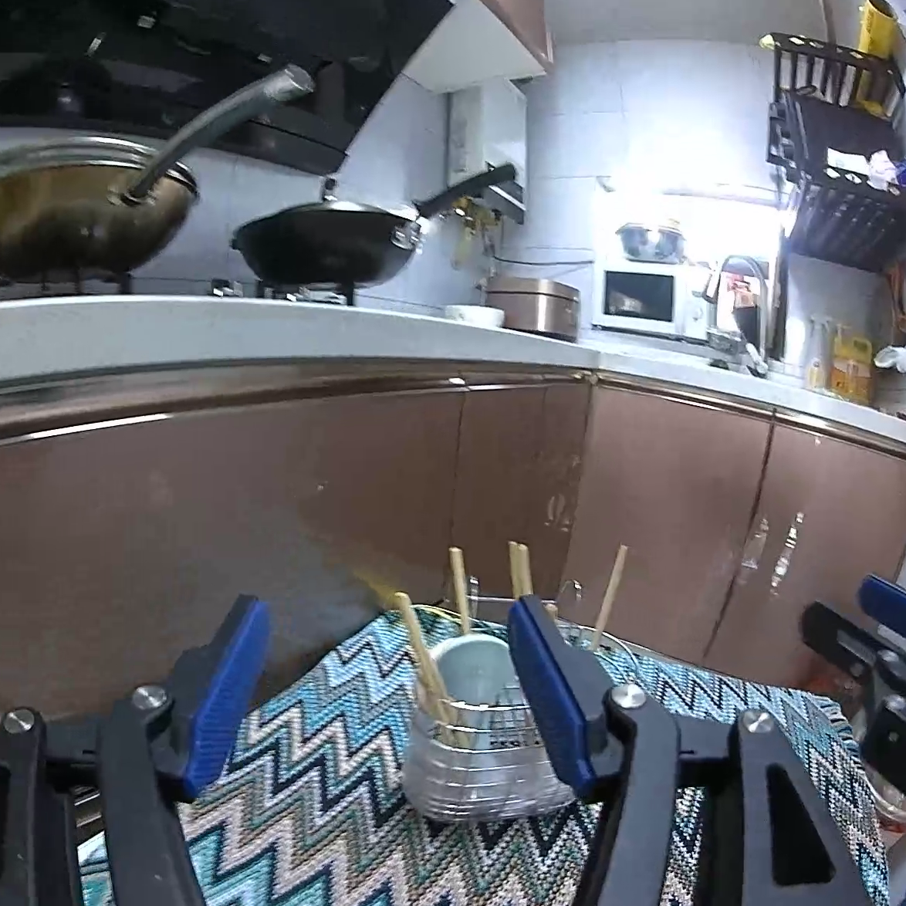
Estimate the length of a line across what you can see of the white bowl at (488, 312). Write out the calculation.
Actual size: about 17.3 cm
Edges: (445, 311), (504, 319)
Size in pixels = sqrt((504 - 445)^2 + (319 - 311)^2) = 60 px
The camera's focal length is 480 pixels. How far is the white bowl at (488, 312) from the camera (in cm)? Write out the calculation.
Depth = focal length * actual size / size in pixels = 480 * 17.3 / 60 = 138.4 cm
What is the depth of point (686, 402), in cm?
90.8
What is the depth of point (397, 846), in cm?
25.7
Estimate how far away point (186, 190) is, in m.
0.442
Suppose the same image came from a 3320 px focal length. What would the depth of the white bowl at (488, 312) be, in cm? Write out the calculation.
Depth = focal length * actual size / size in pixels = 3320 * 17.3 / 60 = 957.3 cm
